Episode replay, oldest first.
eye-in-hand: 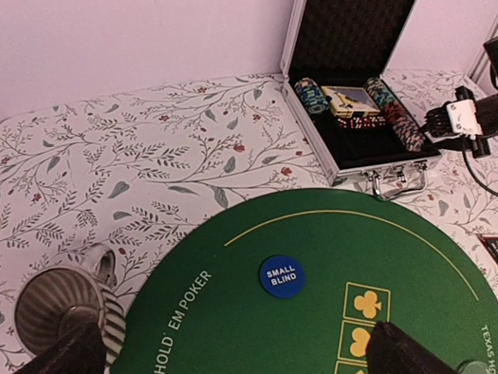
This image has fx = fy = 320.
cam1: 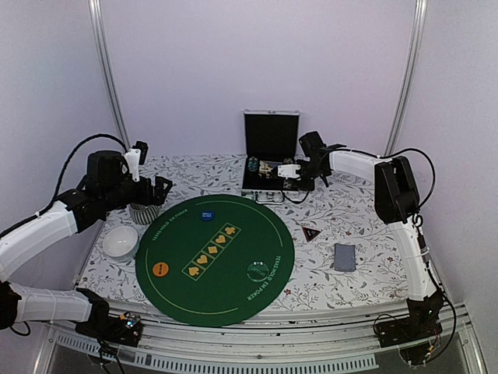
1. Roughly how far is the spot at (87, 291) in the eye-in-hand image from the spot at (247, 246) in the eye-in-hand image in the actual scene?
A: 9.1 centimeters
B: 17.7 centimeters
B: 17.7 centimeters
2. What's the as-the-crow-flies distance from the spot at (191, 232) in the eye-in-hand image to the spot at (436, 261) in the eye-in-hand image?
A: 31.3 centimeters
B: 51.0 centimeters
A: 31.3 centimeters
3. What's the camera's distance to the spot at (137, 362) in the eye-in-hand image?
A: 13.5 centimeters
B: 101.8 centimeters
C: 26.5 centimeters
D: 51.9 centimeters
C: 26.5 centimeters
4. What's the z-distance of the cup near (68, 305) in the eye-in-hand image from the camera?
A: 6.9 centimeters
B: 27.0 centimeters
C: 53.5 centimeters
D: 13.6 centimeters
B: 27.0 centimeters
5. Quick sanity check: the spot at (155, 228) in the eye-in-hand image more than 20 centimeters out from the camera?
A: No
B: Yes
B: Yes
